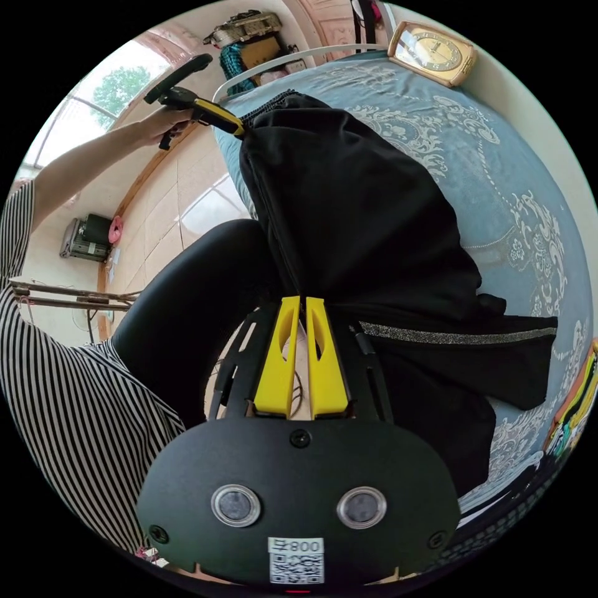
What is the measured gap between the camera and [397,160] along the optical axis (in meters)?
0.18

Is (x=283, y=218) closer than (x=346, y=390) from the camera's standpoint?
No

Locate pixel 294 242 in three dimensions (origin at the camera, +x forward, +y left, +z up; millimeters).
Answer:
(223, 9, 84)

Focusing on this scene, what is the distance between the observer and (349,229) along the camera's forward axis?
0.21 metres

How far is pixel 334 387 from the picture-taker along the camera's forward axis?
0.07 meters

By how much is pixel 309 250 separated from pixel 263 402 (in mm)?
196

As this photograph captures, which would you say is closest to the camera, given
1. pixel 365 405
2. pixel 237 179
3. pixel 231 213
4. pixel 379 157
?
pixel 365 405

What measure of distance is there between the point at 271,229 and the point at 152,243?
1665mm

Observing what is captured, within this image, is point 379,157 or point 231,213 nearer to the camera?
point 379,157

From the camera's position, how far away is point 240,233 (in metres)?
0.23

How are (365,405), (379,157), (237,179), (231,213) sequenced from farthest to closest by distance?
(231,213) > (237,179) > (379,157) > (365,405)

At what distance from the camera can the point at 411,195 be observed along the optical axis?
0.575 ft

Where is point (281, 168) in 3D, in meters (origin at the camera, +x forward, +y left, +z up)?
(0.226, 0.032, 0.216)

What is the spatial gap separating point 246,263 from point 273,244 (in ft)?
0.15

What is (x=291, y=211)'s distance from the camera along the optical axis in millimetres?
226

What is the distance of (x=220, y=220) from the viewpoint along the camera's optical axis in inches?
38.28

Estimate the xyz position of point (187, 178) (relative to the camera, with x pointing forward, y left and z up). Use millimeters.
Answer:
(1180, 1074, 1196)

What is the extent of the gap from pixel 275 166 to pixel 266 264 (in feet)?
0.54

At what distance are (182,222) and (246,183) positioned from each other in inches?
49.29

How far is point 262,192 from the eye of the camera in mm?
236

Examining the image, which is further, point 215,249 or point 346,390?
point 215,249

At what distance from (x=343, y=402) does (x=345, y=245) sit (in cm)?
19.0

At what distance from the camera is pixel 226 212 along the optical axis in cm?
96.8
